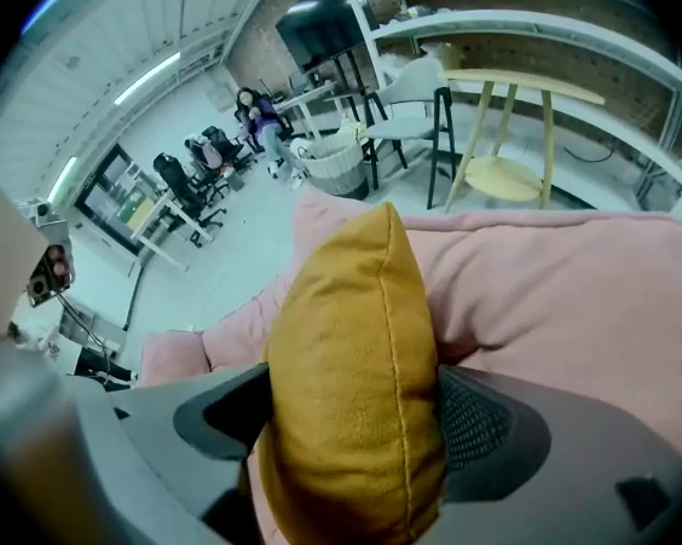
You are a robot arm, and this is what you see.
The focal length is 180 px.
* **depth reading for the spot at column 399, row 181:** 127 centimeters
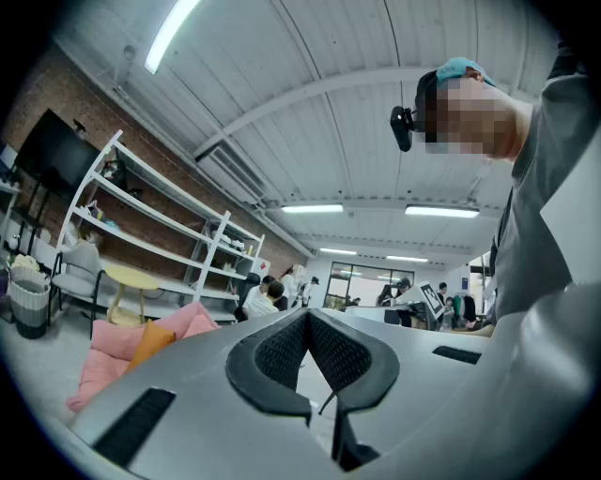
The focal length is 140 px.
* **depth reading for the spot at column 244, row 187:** 253 centimeters
